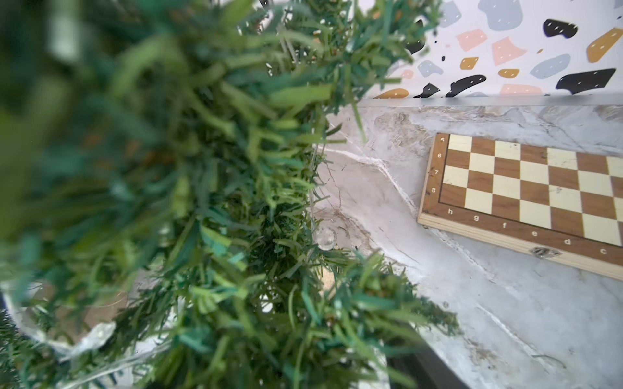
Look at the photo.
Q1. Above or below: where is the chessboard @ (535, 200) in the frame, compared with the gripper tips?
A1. Above.

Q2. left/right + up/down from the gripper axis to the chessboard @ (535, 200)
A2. Right: 24.8 centimeters, then down: 2.5 centimeters.

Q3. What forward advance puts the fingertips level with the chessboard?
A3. ~14.9 centimeters.

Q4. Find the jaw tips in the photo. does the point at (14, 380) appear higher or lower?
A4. Lower.

